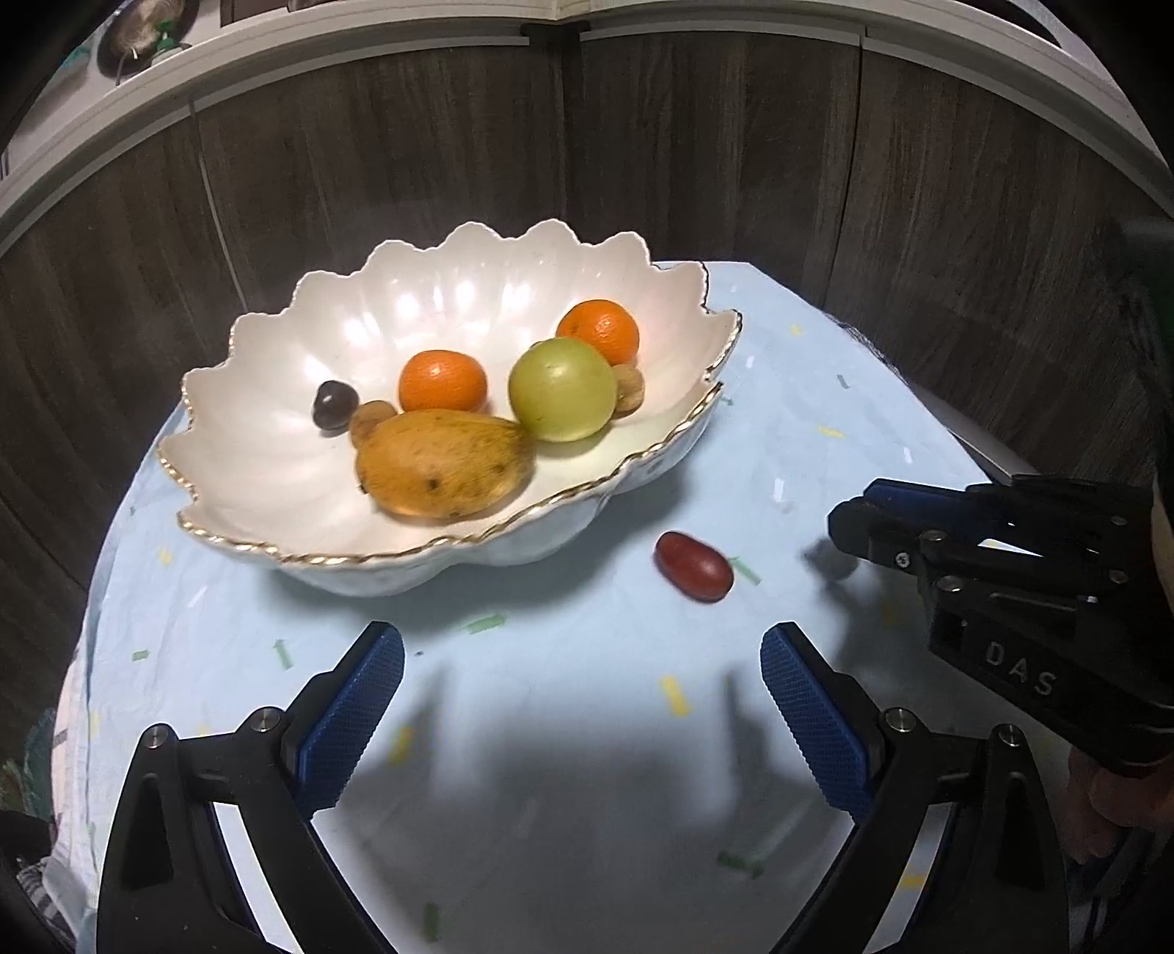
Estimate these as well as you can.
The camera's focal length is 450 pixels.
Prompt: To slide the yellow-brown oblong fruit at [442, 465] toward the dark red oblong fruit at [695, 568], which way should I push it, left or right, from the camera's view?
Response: right

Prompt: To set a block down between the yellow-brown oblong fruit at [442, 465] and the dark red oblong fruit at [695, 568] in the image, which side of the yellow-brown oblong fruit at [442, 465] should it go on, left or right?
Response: right

